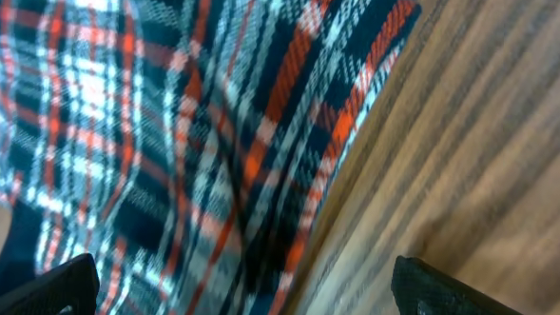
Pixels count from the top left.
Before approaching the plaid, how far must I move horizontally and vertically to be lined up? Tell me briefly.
Shift 26 millimetres left and 48 millimetres up.

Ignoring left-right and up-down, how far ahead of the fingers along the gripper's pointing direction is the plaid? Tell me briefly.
13 millimetres from the fingertips.

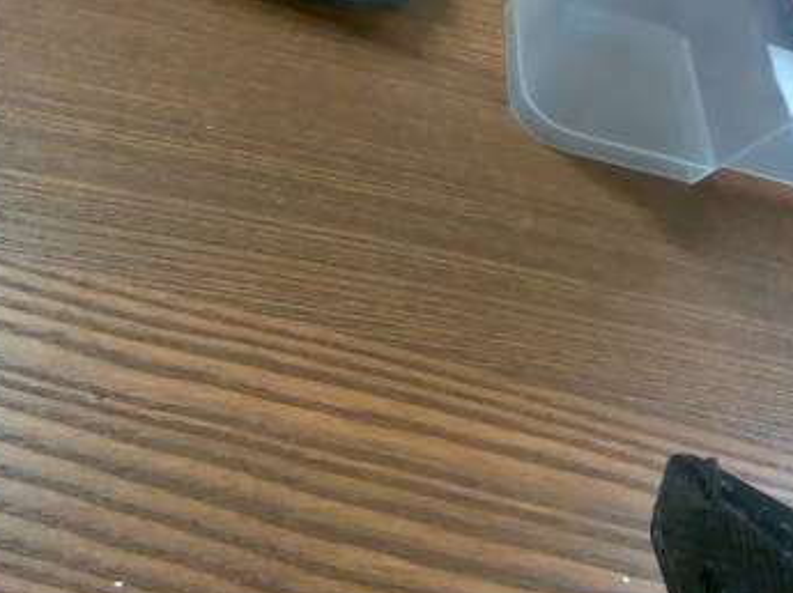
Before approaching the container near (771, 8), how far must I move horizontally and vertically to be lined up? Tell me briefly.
Shift 127 millimetres right and 38 millimetres up.

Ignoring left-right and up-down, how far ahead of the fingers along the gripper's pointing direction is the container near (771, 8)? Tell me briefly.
134 millimetres from the fingertips.

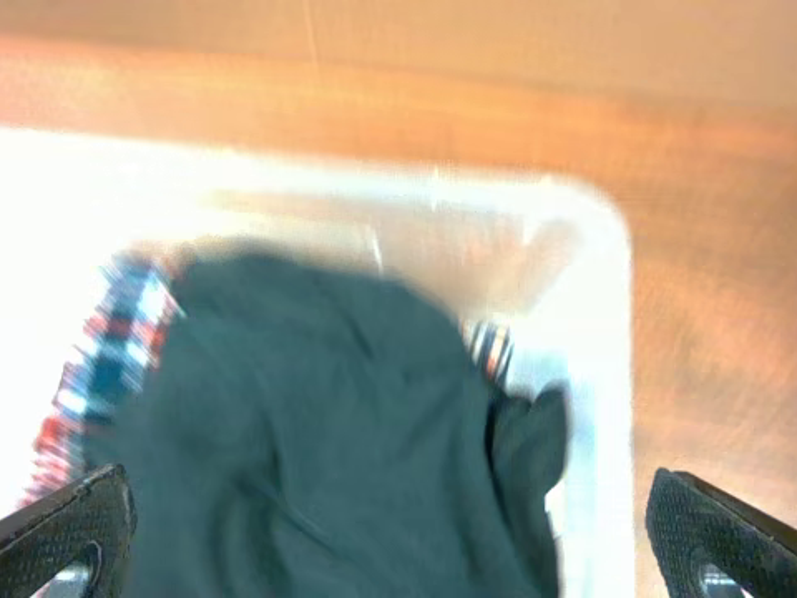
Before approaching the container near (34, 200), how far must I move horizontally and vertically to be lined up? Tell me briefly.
Shift 180 millimetres left and 7 millimetres up.

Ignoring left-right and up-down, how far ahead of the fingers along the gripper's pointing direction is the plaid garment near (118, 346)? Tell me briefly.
162 millimetres from the fingertips.

